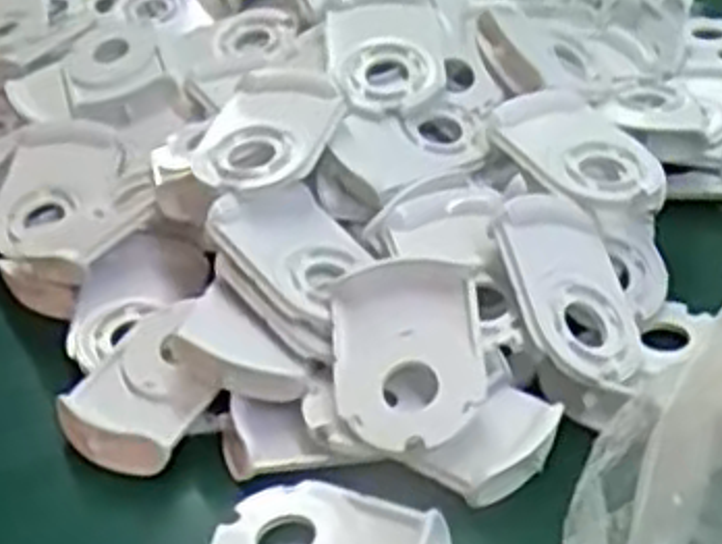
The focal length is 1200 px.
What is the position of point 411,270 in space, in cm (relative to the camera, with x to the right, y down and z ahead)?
(2.1, 0.0, 48.3)

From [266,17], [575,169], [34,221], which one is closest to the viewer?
[575,169]

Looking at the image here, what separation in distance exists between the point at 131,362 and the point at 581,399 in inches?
7.45

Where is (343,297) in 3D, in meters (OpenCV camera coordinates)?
(-0.007, 0.010, 0.486)

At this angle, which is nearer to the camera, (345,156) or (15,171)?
(345,156)

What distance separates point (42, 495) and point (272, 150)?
17.3cm

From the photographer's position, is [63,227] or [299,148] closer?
[299,148]

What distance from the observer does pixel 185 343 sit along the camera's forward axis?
482mm

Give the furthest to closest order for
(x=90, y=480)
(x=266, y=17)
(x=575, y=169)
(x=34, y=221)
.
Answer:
1. (x=266, y=17)
2. (x=34, y=221)
3. (x=575, y=169)
4. (x=90, y=480)

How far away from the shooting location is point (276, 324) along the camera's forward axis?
1.623 feet

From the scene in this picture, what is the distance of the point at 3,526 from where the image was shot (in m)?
0.480

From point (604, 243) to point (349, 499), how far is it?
0.167m

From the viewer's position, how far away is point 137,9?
2.601 ft

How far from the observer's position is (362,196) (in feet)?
1.843

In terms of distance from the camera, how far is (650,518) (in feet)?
1.266

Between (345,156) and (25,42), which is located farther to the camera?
(25,42)

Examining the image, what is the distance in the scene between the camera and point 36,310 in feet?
1.881

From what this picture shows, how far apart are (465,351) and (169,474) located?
0.431 ft

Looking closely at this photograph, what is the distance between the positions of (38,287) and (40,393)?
0.058 meters

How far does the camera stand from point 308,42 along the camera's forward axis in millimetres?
618

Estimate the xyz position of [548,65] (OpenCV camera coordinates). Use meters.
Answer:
(0.099, -0.109, 0.629)

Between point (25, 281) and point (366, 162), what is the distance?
16.7 centimetres

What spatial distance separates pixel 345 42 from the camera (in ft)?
1.988
